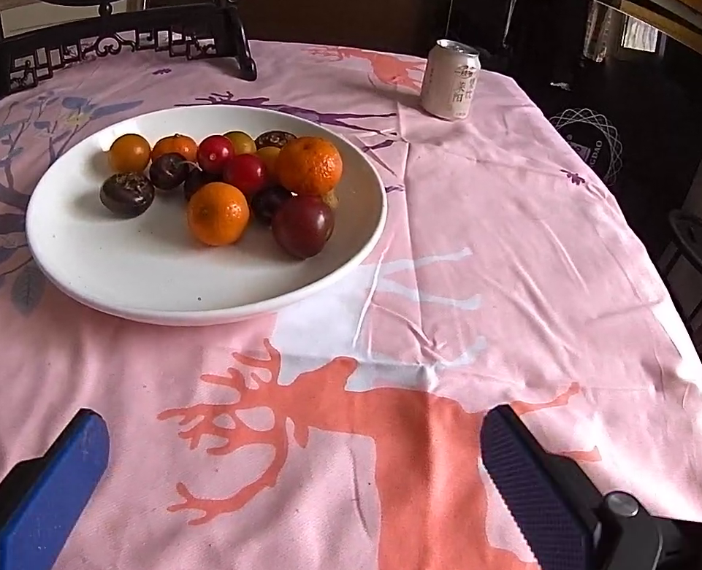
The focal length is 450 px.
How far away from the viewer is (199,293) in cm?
25.8

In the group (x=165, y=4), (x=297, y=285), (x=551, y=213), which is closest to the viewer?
(x=297, y=285)

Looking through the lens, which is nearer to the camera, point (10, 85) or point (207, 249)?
point (207, 249)

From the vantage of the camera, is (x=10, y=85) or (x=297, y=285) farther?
(x=10, y=85)

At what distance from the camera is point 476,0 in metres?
0.965

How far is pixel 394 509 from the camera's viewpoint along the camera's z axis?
0.629 ft

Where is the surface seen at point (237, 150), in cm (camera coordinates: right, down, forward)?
(-8.5, -10.3, 32.5)

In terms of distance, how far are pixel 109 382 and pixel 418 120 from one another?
0.429 meters

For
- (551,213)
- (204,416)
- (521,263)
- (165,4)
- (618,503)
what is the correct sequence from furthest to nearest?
(165,4) → (551,213) → (521,263) → (204,416) → (618,503)

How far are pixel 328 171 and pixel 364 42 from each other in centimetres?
101.7

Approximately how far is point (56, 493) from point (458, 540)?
0.575ft

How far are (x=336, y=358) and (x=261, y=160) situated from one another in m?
0.144

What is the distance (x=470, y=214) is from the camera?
1.202 feet

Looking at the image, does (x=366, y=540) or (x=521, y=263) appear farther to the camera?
(x=521, y=263)

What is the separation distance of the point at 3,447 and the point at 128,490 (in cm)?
7.6

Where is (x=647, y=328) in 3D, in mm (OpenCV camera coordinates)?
(233, 33, 295)

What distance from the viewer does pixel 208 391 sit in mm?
221

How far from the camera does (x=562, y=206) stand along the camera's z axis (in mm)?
397

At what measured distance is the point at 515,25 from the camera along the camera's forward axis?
0.991 m

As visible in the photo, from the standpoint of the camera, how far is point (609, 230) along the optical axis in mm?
378

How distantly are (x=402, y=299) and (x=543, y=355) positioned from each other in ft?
0.329

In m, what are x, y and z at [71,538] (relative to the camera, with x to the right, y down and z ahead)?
(-0.122, 0.116, 0.150)

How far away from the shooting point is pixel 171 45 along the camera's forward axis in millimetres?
523
